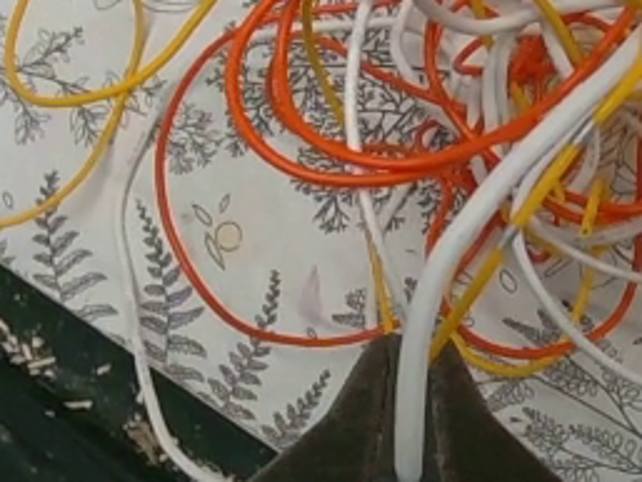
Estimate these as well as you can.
The spot at x=191, y=368 appears at a camera distance of 0.248 m.
Depth-wise, of the spot at x=266, y=103 and the spot at x=563, y=348, the nearer is the spot at x=563, y=348.
In this image, the depth of the spot at x=248, y=71 is roughly 0.253 m.
The range from the camera to the spot at x=608, y=298 is 0.211 m.
distance from the spot at x=380, y=423 to the spot at x=191, y=368 is roughly 0.148 m
Between the spot at x=183, y=78 and the spot at x=380, y=423, the lens is nearest to the spot at x=380, y=423.
